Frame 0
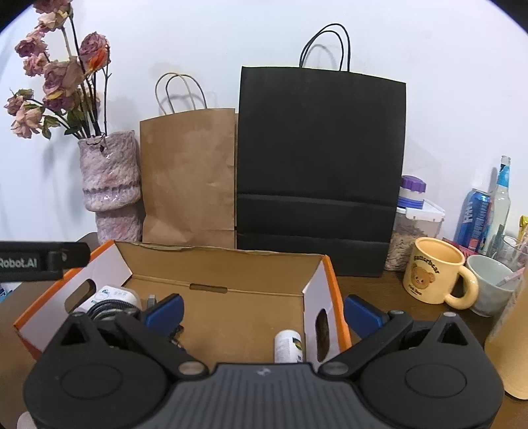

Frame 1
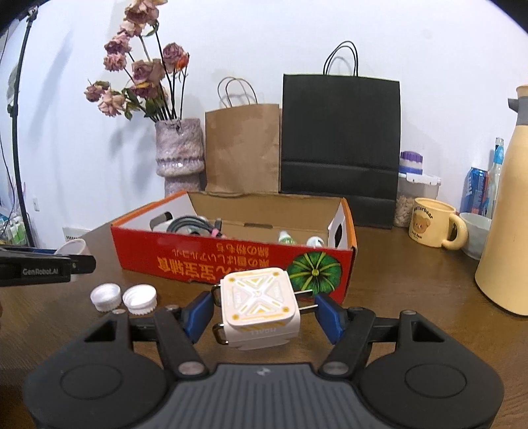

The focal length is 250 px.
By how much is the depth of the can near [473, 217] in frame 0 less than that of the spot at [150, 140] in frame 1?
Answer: 0.299 m
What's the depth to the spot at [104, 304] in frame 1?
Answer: around 0.236 m
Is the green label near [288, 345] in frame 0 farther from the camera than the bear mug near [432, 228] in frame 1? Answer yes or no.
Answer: no
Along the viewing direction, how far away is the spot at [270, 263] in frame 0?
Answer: around 0.331 m
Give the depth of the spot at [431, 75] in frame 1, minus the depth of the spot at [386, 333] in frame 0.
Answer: 0.348 m
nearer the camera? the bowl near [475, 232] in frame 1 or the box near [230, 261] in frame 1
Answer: the box
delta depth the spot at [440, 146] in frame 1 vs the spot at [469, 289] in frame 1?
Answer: around 0.227 m
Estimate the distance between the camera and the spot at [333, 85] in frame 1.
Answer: around 0.425 m
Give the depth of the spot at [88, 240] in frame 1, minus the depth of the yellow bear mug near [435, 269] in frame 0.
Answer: 0.146 m
